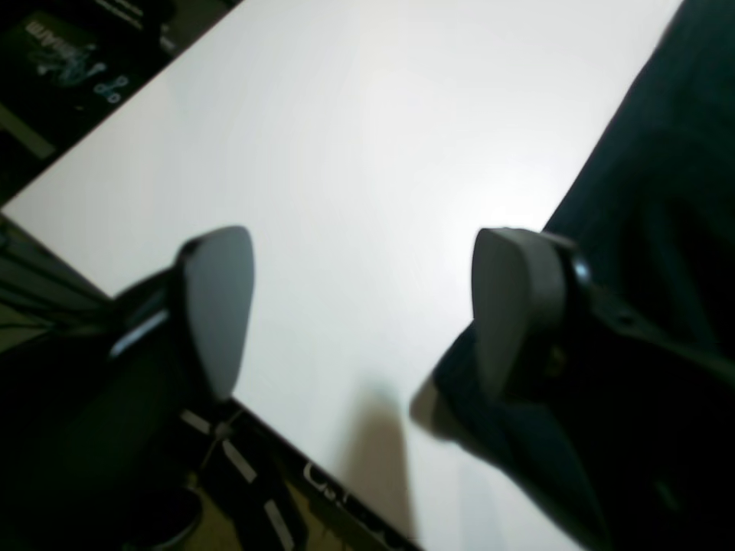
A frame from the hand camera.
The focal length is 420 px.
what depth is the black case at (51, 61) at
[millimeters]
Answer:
879 millimeters
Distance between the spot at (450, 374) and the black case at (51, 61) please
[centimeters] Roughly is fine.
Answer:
112 centimeters
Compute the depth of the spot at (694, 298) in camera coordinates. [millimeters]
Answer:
166 millimeters
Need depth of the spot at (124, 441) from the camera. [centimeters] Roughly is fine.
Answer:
7 centimeters
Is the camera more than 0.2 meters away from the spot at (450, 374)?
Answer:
No
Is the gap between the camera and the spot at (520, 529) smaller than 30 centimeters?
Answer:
Yes
